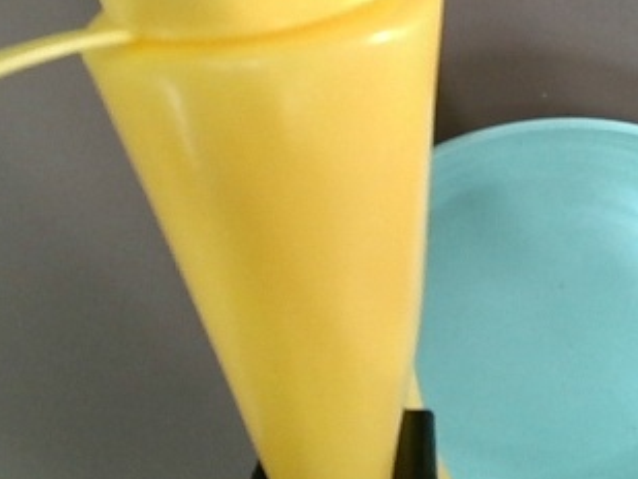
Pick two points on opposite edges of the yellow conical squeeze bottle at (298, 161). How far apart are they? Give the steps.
True span ≈ 3.5 cm
Edge pixels: (134, 164), (427, 160)
Apparent span = sqrt((427 - 134)^2 + (164 - 160)^2) = 293 px
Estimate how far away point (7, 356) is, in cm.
33.3
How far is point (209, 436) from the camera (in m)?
0.347
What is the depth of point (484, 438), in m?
0.332
